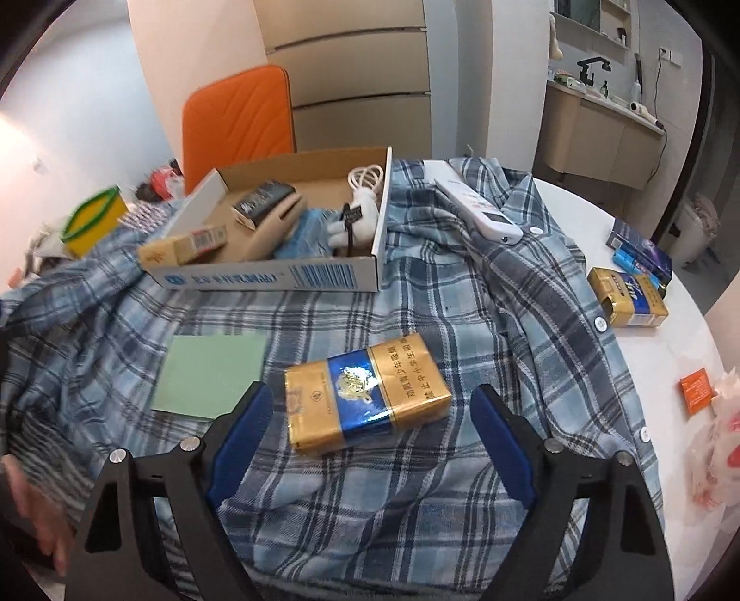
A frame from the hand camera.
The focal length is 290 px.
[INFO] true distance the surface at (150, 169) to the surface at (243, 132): 2997 mm
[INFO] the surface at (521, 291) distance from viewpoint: 180 mm
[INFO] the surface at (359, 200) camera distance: 217 mm
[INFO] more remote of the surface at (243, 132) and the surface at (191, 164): the surface at (191, 164)
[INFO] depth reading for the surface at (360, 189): 274 mm
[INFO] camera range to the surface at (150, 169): 2178 mm
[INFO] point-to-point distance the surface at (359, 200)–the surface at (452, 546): 247 mm
